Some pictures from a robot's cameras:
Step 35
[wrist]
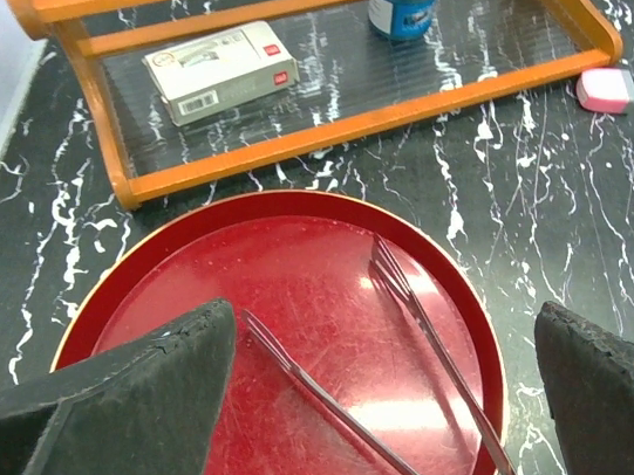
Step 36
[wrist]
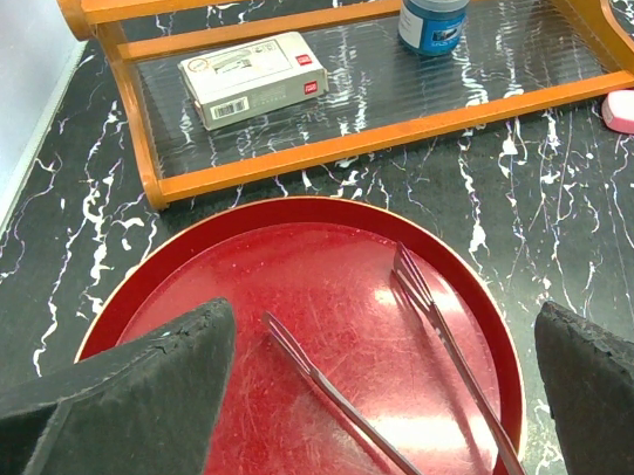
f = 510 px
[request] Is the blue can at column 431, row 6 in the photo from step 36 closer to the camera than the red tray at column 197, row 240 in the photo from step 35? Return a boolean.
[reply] False
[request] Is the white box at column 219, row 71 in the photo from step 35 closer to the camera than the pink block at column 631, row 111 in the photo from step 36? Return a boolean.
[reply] True
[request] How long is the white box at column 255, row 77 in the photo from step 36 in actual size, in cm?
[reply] About 11.1 centimetres
